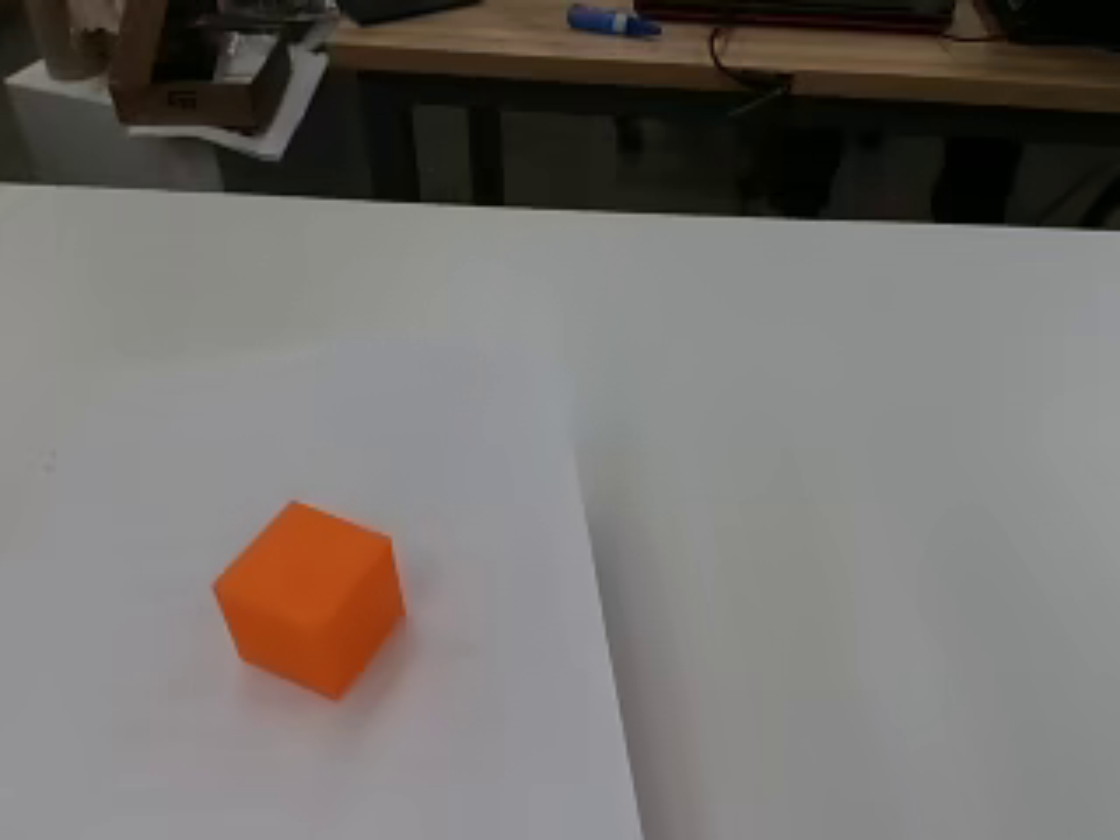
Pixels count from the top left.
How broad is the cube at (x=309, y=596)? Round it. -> approximately 6 cm
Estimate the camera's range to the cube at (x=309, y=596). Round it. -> approximately 33 cm
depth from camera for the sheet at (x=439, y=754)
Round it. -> approximately 33 cm
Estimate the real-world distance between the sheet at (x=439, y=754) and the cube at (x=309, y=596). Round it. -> approximately 6 cm
